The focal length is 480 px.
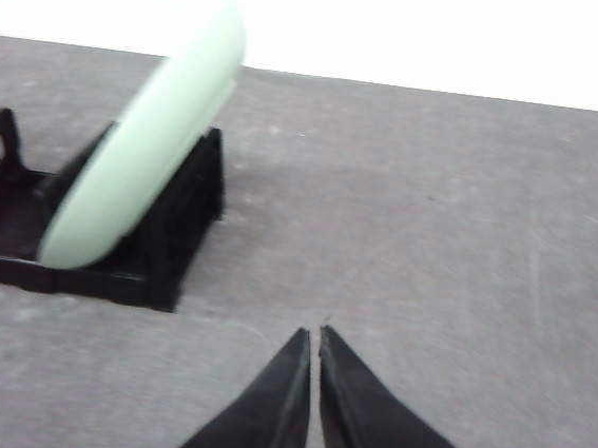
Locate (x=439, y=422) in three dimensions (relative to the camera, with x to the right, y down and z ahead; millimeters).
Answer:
(78, 110, 262)

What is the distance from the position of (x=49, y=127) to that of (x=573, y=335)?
1.698 feet

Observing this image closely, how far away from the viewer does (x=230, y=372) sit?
0.921ft

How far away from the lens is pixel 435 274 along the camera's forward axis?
14.20 inches

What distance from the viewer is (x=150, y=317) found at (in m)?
0.310

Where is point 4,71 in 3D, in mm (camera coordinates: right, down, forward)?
(-372, -194, 620)

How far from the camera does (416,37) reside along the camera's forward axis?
2.110 ft

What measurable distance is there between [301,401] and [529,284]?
317 mm

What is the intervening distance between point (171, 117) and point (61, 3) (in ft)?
1.992

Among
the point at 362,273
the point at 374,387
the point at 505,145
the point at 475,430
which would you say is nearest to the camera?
the point at 374,387

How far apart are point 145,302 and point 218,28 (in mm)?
176

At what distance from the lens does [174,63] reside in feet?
0.734

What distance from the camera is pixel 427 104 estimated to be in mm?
632

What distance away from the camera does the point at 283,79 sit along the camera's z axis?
0.666m

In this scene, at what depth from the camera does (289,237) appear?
38.7 cm

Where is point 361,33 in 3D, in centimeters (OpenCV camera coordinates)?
(8.5, -26.0, 65.1)

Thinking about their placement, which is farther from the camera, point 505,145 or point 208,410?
point 505,145

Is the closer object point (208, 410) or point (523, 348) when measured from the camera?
point (208, 410)

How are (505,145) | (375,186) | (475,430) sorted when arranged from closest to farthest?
(475,430), (375,186), (505,145)

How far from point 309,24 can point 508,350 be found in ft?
1.687

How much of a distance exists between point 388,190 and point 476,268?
0.397 ft

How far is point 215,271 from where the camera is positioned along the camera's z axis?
1.149ft

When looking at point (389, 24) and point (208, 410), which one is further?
point (389, 24)
